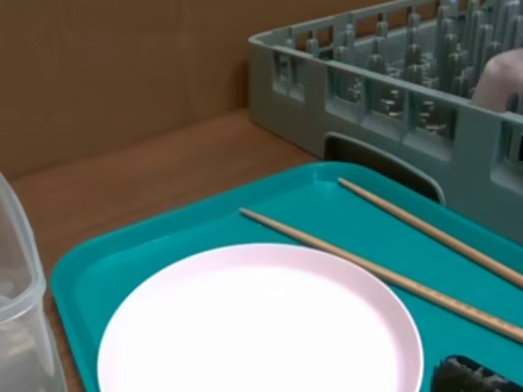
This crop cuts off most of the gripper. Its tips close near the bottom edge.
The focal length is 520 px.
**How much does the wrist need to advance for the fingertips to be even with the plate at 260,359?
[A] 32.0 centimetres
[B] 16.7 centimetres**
B

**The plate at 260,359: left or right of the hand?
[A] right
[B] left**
A

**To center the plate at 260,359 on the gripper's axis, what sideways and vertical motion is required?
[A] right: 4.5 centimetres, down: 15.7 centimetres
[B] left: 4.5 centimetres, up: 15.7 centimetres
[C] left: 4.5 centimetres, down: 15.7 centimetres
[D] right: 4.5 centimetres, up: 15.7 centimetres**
A

